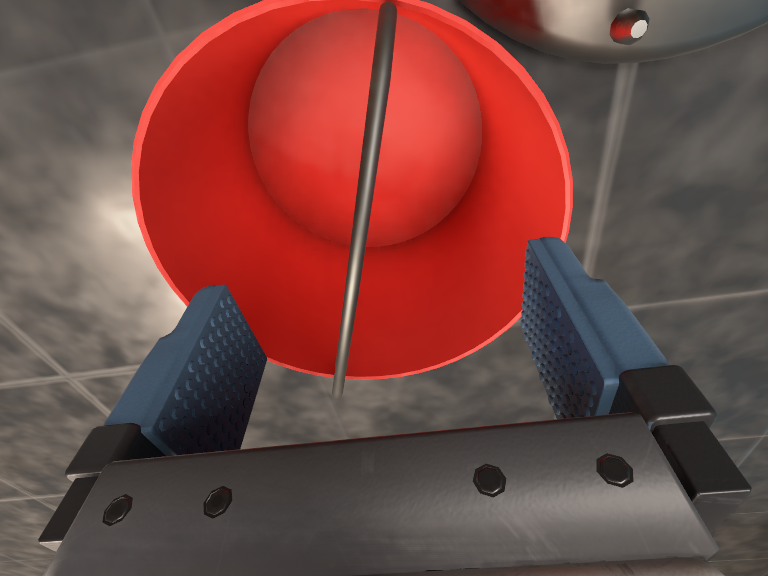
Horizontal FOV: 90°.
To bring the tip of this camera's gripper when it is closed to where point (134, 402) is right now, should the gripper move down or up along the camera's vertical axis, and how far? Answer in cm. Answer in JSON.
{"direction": "down", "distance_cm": 2.1}

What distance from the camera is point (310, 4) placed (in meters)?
0.14

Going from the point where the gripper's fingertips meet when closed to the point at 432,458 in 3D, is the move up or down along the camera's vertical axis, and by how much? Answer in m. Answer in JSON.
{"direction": "down", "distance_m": 0.021}

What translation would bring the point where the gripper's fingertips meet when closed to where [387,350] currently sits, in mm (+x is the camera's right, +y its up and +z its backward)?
(3, -36, -128)

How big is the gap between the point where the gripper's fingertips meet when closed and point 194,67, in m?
0.12

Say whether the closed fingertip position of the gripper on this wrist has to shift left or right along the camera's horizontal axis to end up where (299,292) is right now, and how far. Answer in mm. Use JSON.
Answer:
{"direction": "left", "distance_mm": 61}

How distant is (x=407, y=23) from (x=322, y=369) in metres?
0.22

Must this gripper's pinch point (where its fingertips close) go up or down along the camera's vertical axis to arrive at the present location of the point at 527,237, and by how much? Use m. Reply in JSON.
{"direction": "up", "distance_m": 0.035}

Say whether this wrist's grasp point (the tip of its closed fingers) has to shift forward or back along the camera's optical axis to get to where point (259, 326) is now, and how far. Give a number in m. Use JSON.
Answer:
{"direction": "forward", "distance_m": 0.112}

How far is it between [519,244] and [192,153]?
188mm

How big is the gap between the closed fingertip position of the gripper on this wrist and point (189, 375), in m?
0.06

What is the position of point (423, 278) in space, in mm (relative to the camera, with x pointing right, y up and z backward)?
(31, 7, -297)

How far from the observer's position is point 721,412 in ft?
1.70

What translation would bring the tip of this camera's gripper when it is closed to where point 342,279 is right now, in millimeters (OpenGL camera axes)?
(-32, 13, -179)

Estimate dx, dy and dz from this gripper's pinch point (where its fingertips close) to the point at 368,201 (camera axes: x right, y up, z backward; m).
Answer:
(-0.004, 0.037, -0.004)

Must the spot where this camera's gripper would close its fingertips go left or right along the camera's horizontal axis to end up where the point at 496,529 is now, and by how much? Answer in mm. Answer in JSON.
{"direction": "right", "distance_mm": 16}

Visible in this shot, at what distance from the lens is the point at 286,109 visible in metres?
0.27

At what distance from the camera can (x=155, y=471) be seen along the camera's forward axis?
0.223ft

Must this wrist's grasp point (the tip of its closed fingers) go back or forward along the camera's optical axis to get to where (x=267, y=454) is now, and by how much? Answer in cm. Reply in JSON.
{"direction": "back", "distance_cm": 6.4}

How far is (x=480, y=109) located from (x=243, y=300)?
0.685ft
